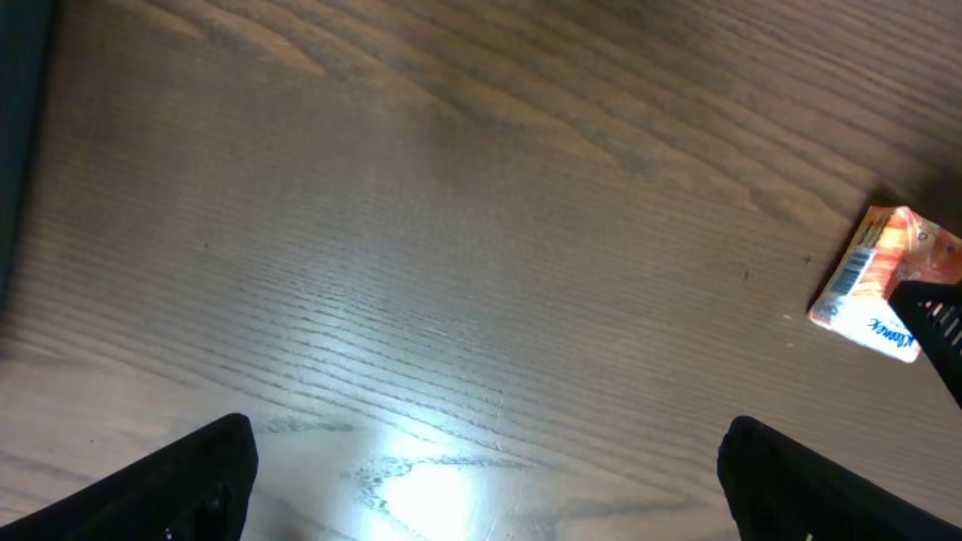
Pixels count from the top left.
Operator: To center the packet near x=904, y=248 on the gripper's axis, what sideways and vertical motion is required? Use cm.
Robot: 22.7 centimeters to the right; 3.1 centimeters down.
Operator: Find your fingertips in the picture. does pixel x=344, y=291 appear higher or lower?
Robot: Higher.
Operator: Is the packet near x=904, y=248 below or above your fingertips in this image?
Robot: Above.
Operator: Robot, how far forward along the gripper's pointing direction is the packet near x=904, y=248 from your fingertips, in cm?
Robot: 17.0 centimeters.
